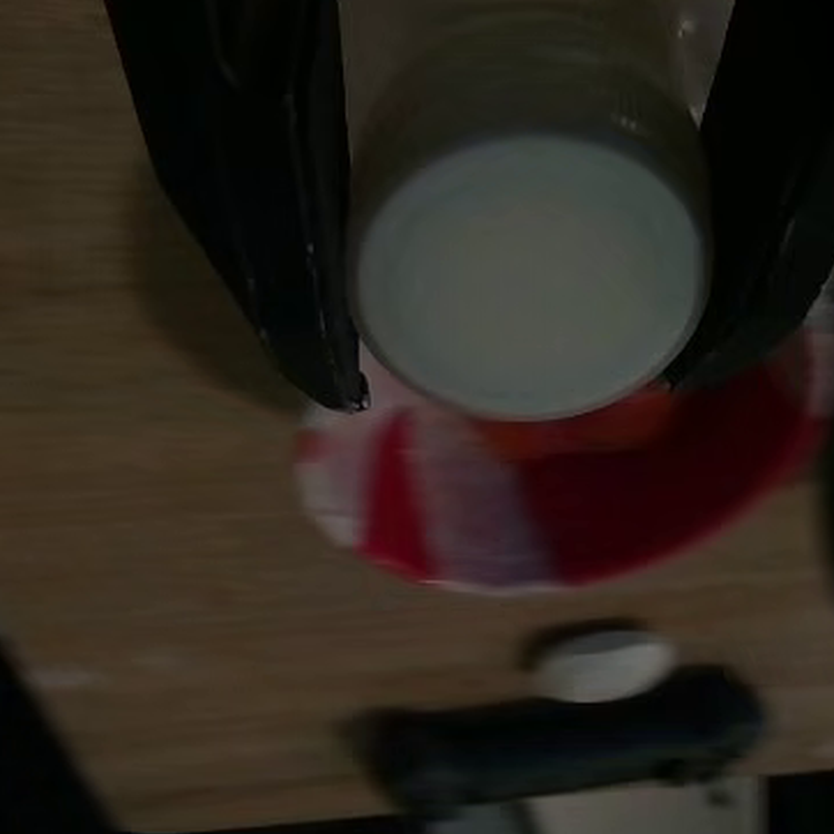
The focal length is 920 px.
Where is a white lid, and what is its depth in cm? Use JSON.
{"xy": [531, 270], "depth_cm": 8.4}
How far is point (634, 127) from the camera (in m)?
0.08
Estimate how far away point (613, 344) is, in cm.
9.0
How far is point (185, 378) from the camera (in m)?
0.30
